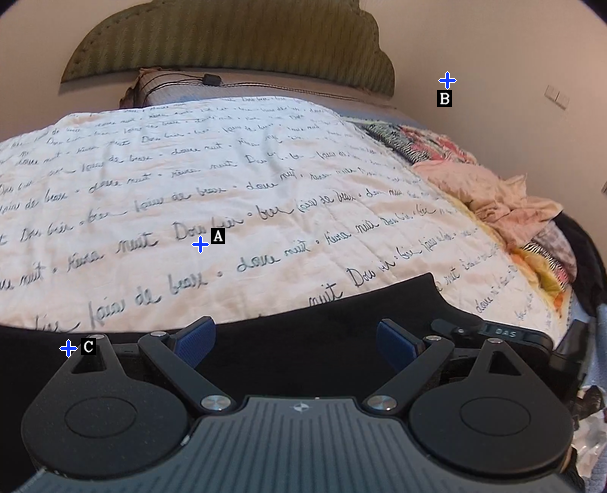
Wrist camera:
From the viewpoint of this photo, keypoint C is 16 centimetres away.
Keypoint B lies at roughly 157 centimetres from the camera.
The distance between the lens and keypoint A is 28 centimetres.
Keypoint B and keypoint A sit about 216 centimetres from each other.
